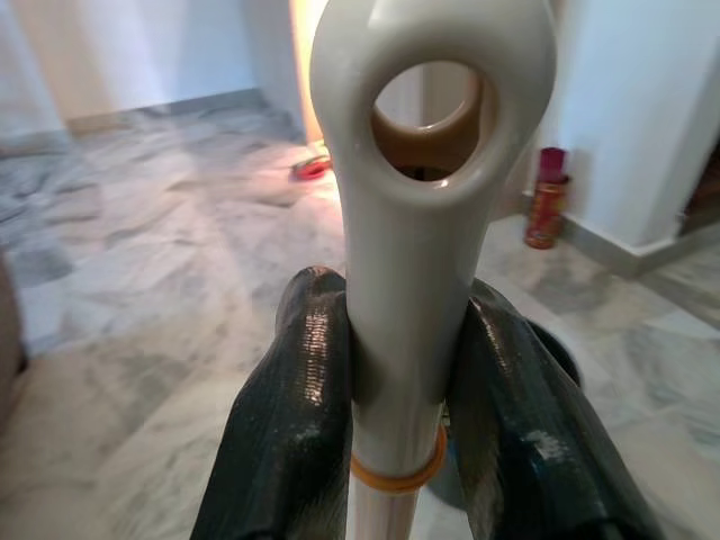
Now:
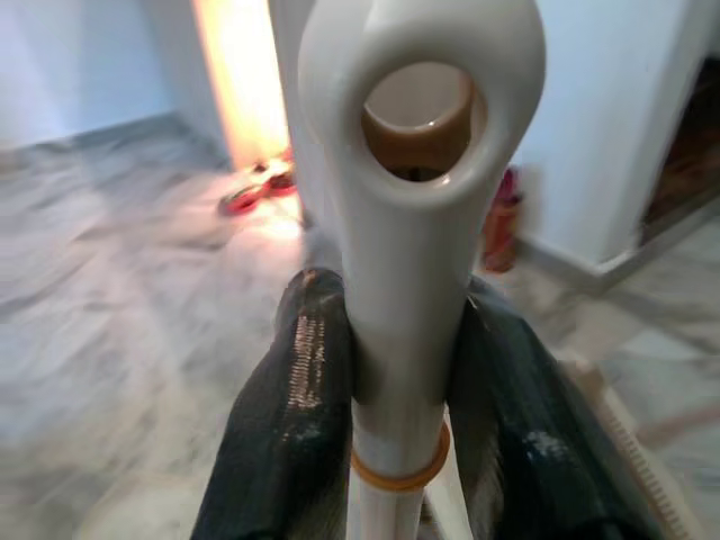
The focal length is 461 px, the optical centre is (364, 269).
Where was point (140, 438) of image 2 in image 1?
[215, 342]
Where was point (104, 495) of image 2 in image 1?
[186, 379]
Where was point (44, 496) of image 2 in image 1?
[141, 374]
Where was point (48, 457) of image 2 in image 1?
[145, 347]
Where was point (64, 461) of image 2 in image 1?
[157, 352]
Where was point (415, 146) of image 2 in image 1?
on the gripper
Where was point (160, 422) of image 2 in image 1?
[232, 333]
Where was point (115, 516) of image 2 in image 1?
[194, 395]
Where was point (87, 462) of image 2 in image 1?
[174, 355]
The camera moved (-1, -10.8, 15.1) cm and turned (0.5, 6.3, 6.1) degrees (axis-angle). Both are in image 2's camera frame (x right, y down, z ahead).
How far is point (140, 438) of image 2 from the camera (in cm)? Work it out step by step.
Same point in image 1: (215, 342)
Lens distortion: small
With the camera's turn undone = (215, 342) rotated by (-0.5, -6.3, -6.1) degrees = (166, 368)
Parallax in y = 368 - 438 = -70 px
Pixels from centre = 368 - 269 = 99 px
Depth = (focal length × move down - pixels from centre × move ahead) / parallax = (461 × (-10.8) - 99 × 15.1) / (-70) = (-4978.8 - 1494.9) / (-70) = -6473.7 / (-70) = 92.5 cm
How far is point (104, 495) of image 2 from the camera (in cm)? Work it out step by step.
Same point in image 1: (186, 379)
Lens distortion: small
With the camera's turn undone = (186, 379) rotated by (-0.5, -6.3, -6.1) degrees = (138, 411)
Parallax in y = 411 - 495 = -84 px
Pixels from centre = 411 - 269 = 142 px
Depth = (focal length × move down - pixels from centre × move ahead) / parallax = (461 × (-10.8) - 142 × 15.1) / (-84) = (-4978.8 - 2144.2) / (-84) = -7123 / (-84) = 84.8 cm
